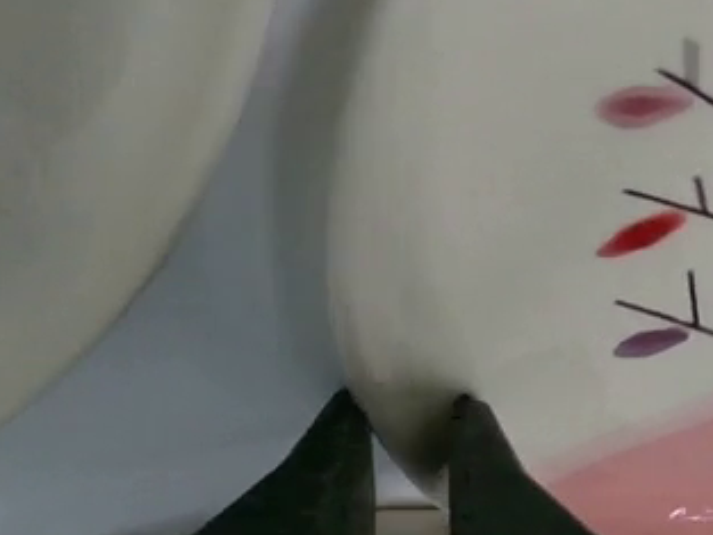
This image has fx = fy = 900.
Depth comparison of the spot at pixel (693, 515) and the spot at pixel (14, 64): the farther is the spot at pixel (693, 515).
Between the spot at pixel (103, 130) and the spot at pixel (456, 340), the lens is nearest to the spot at pixel (103, 130).
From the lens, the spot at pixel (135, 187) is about 11 cm away.
